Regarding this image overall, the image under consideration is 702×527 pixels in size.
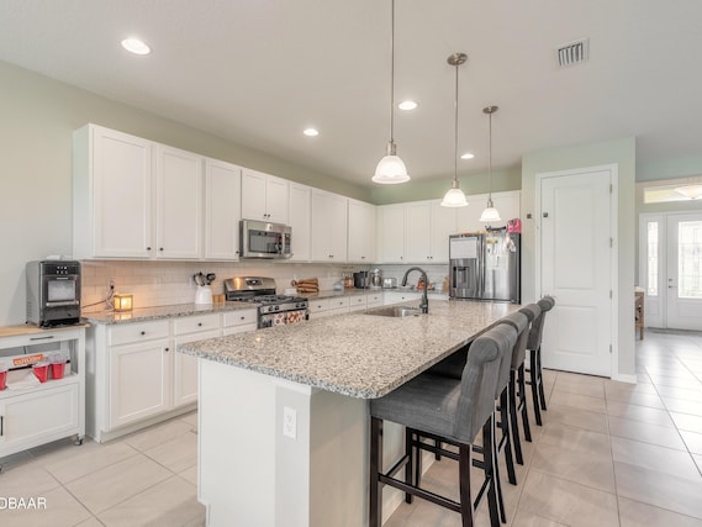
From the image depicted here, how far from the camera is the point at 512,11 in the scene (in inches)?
78.9

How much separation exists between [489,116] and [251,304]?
2.91m

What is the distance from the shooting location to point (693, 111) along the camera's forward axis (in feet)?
10.8

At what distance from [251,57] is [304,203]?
7.68 feet

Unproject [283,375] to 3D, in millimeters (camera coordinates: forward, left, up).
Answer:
(1231, 236, -388)

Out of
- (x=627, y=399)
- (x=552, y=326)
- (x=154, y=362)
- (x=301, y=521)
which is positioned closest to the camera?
(x=301, y=521)

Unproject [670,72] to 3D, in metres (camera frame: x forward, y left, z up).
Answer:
(2.63, -2.29, 1.38)

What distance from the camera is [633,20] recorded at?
6.80 ft

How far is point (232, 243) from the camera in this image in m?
3.73

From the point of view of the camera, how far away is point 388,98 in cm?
300

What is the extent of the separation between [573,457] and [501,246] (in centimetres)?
267

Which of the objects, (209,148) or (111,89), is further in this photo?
(209,148)

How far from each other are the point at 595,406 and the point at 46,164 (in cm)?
505

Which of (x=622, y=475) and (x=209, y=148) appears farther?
(x=209, y=148)

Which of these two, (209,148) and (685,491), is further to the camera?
(209,148)

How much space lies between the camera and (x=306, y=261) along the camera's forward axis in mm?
4749

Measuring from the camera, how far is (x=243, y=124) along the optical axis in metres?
3.55

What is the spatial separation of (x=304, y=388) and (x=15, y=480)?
85.8 inches

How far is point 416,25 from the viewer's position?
82.7 inches

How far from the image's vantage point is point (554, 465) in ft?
7.72

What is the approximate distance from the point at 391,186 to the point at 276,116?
11.0 ft

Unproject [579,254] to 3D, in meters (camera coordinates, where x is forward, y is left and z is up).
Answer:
(4.28, -2.68, 0.10)

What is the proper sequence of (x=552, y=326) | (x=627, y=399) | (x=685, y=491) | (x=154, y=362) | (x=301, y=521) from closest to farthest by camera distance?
(x=301, y=521) → (x=685, y=491) → (x=154, y=362) → (x=627, y=399) → (x=552, y=326)
